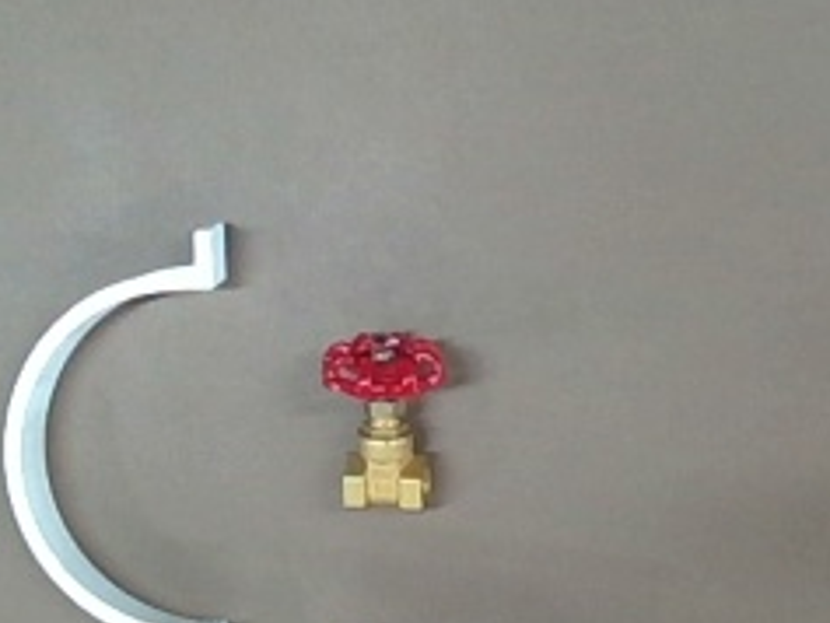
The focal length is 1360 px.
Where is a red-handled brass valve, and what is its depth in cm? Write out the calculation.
Location: (379, 369)
Edges: (385, 334), (385, 505)
Apparent size = 505 − 334 = 171 px
True size ≈ 7.2 cm
Distance = focal length × true size / apparent size = 1360 × 7.2 / 171 = 57.3 cm
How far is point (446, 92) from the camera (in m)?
0.58
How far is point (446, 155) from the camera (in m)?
0.58
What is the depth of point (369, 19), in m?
0.57
